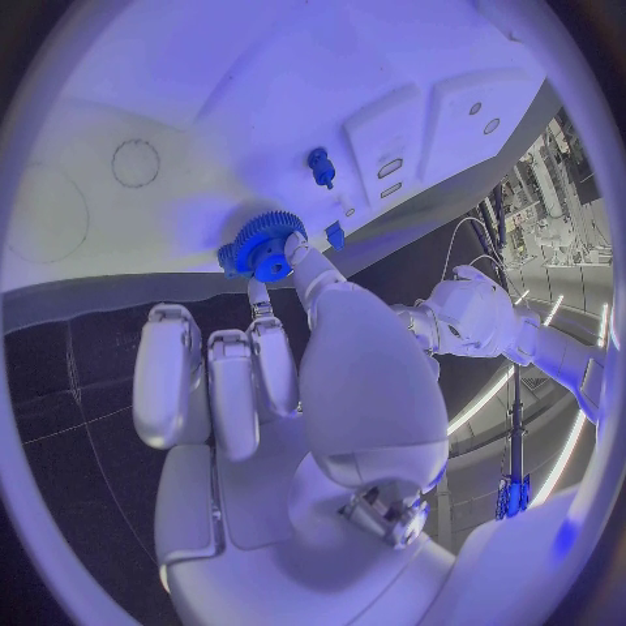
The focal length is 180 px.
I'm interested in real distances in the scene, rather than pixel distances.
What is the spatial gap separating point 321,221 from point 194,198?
0.132m

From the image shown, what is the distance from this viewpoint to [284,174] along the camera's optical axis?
10.2 cm

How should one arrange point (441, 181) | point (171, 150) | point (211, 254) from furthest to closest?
point (441, 181), point (211, 254), point (171, 150)

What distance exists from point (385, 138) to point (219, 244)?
0.145m

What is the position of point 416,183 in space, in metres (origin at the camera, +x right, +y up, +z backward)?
(0.128, 0.122, -0.164)

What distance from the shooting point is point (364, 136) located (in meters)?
0.085

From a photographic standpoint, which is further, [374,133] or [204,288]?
[204,288]

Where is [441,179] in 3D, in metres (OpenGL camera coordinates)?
(0.176, 0.140, -0.167)

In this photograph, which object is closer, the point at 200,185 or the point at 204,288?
the point at 200,185

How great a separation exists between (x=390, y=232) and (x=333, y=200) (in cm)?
24.1

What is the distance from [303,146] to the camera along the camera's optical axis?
0.087 metres

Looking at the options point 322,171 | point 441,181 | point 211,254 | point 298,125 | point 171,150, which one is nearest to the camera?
point 171,150

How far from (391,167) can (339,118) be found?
71 mm

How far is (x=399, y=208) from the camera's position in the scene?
0.226 meters

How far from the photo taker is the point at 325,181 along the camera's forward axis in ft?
0.329

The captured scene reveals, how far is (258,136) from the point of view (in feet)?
0.228

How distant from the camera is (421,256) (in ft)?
1.807

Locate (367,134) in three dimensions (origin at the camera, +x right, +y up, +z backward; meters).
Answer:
(0.037, 0.088, -0.085)

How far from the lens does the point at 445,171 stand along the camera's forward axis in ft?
0.490

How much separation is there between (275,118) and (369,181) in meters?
0.100

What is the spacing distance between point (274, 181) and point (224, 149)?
4.2 cm

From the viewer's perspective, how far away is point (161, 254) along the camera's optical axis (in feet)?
0.344

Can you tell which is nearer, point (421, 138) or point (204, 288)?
point (421, 138)
